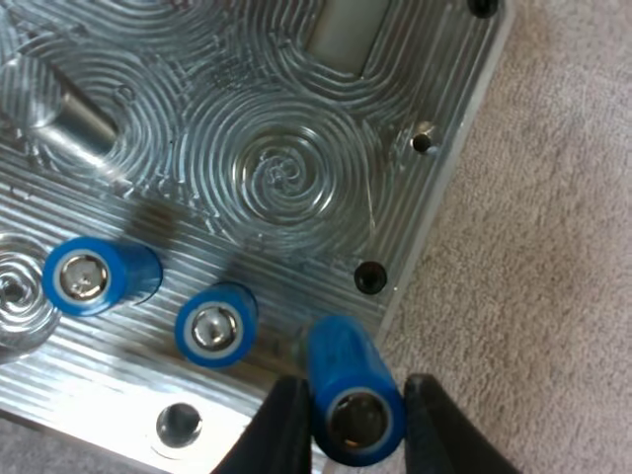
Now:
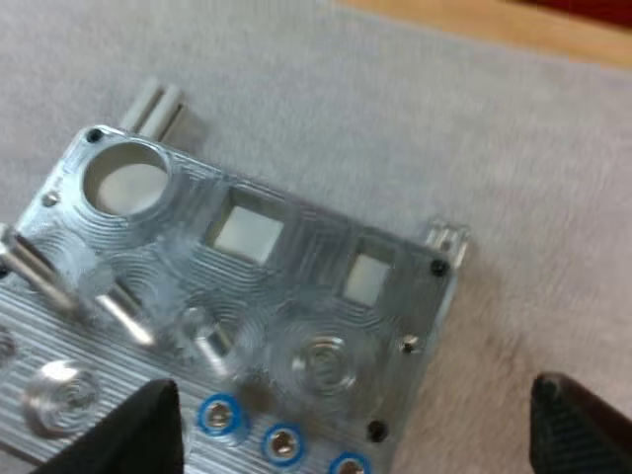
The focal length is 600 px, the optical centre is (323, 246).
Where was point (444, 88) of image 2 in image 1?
out of view
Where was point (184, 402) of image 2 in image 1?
[36, 236]
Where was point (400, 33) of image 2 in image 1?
out of view
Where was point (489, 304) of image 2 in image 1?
[532, 70]
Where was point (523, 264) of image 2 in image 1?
[589, 6]
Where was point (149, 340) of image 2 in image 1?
out of view
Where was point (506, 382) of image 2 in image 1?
[545, 189]
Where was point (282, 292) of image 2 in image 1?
[205, 40]
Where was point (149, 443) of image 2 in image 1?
on the gripper
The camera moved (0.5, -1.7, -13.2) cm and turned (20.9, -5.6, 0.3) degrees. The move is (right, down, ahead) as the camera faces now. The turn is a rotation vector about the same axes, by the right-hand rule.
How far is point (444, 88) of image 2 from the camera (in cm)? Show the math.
In image 1: out of view, so can't triangulate
Estimated depth ~ 43.6 cm
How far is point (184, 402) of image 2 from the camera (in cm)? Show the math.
In image 1: (36, 236)
Lens distortion: small
With the camera's turn undone = (36, 236) rotated by (-20.9, 5.6, -0.3) degrees = (91, 461)
Shift in x = 91 - 184 = -93 px
Pixels from centre = 91 - 323 = -232 px
Depth = (focal length * move right - pixels from centre * move ahead) / shift = (600 * 0.5 - (-232) * (-13.2)) / (-93) = (300 - 3062.4) / (-93) = -2762.4 / (-93) = 29.7 cm
